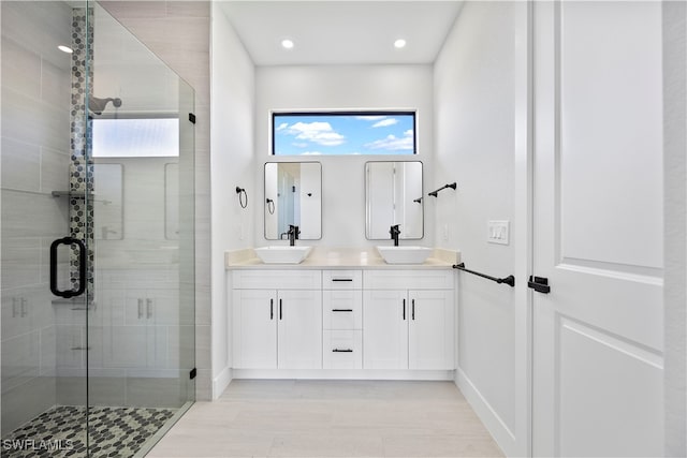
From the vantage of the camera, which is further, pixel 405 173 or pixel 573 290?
pixel 405 173

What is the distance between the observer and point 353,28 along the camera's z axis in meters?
2.43

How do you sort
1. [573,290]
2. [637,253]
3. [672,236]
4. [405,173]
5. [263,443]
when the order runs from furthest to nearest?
[405,173] → [263,443] → [573,290] → [637,253] → [672,236]

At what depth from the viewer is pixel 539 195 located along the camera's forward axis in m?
1.26

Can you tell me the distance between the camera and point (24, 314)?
1.67 metres

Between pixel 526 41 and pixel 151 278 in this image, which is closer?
pixel 526 41

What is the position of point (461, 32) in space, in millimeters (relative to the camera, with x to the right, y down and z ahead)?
(855, -1429, 2236)

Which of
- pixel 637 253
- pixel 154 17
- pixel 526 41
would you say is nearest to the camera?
pixel 637 253

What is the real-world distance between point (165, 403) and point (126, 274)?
2.82 feet

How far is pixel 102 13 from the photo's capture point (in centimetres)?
167

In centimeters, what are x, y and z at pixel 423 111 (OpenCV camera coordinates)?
(78, -115, 299)

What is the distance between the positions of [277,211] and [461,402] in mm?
2175

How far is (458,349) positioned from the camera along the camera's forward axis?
234 centimetres

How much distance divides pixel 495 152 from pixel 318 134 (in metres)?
1.85

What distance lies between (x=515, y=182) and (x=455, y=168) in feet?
3.19

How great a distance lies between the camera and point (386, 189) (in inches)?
118

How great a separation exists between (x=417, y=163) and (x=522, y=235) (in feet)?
5.79

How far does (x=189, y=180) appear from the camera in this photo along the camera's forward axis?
211 centimetres

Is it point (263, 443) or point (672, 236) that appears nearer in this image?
point (672, 236)

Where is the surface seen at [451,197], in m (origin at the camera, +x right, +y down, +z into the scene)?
(0.87, -0.25, 2.47)

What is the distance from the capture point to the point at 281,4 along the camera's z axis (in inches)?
86.5

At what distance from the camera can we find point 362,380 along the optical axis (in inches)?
95.0

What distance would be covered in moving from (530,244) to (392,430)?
1.34 m
